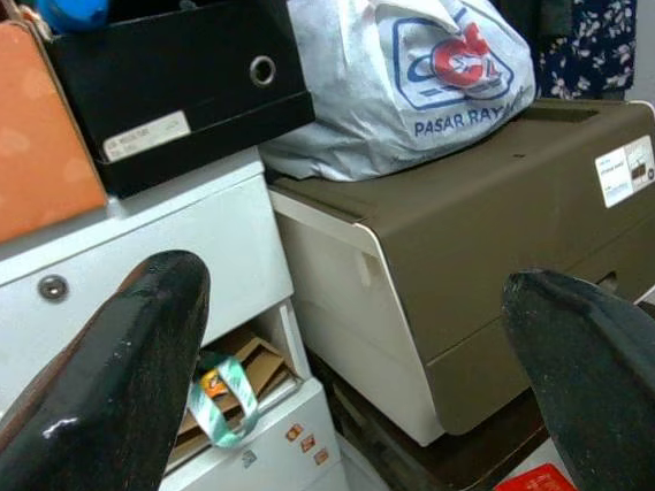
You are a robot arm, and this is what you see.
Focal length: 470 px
- sensor-to-spot at <560, 408> distance: 8.0 cm.
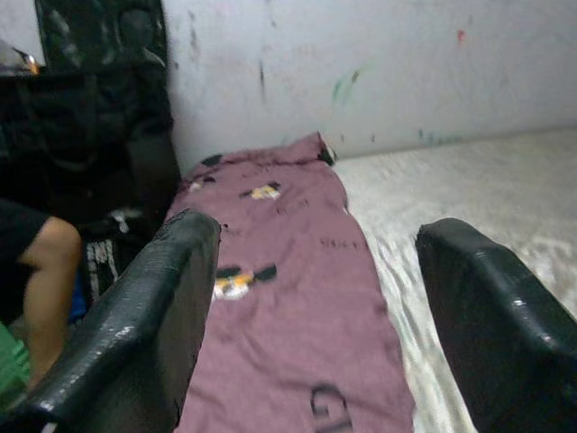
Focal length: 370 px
- sensor-to-spot at <240, 243> distance: 82.1 cm.
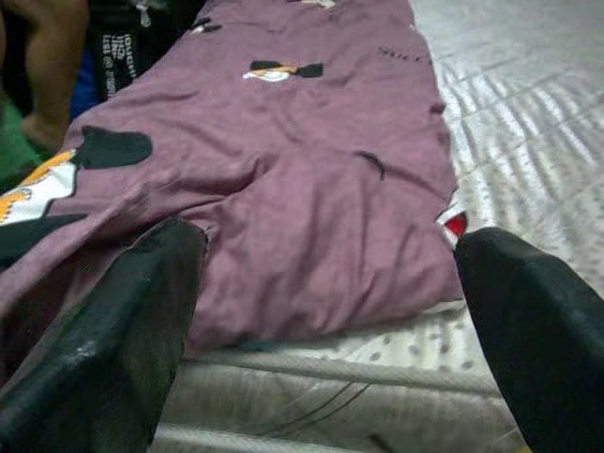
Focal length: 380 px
- sensor-to-spot at <392, 357> distance: 26.6 cm.
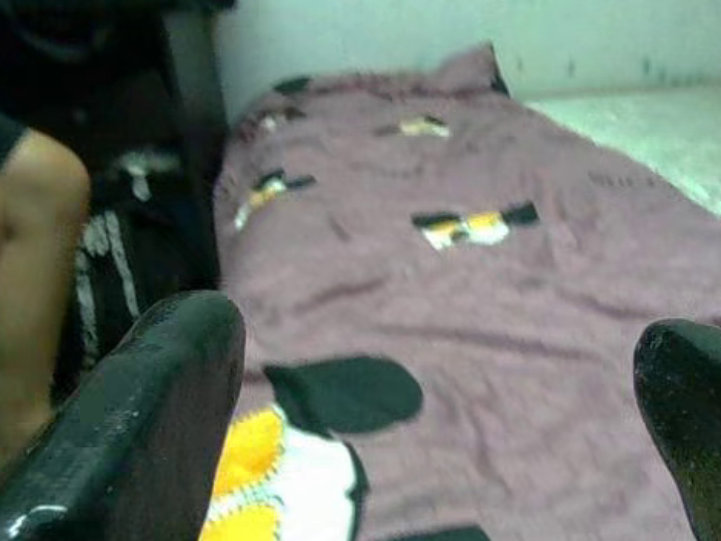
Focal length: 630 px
- sensor-to-spot at <423, 86> distance: 125.0 cm.
